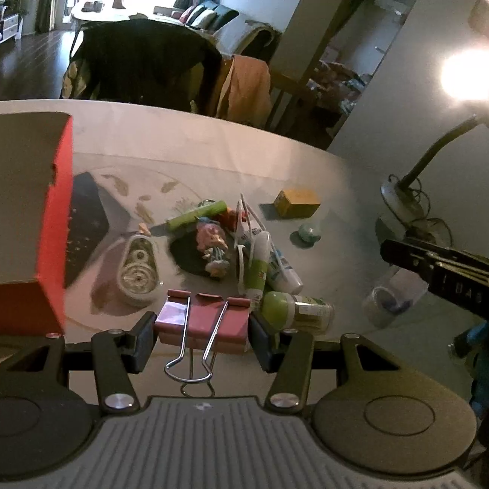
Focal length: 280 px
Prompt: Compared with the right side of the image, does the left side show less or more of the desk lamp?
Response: Less.

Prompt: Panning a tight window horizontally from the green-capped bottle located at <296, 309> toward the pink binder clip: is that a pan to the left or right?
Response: Left.

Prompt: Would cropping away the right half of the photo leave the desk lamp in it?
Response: No.

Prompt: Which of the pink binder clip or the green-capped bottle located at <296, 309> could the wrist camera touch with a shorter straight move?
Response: The pink binder clip.

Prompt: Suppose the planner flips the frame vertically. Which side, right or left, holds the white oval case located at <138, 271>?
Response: Left.

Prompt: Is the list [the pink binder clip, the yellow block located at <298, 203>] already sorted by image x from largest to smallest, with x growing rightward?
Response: No.

